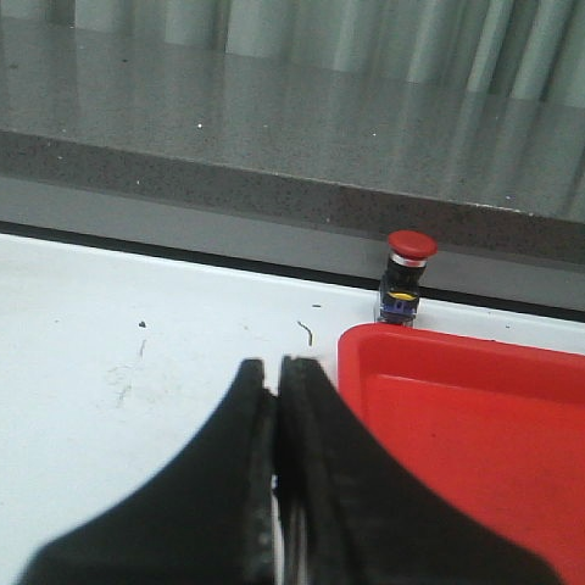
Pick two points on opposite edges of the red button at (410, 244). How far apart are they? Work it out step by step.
True size ≈ 3.7 cm
Edges: (389, 244), (436, 244)
Size in the image = 436 − 389 = 47 px
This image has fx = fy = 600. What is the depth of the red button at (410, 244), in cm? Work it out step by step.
Depth = focal length × true size / size in the image = 600 × 3.7 / 47 = 47.2 cm
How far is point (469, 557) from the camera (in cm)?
6.0
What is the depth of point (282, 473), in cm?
10.3
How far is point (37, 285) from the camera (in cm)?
48.0
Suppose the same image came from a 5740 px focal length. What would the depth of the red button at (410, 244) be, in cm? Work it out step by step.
Depth = focal length × true size / size in the image = 5740 × 3.7 / 47 = 451.9 cm
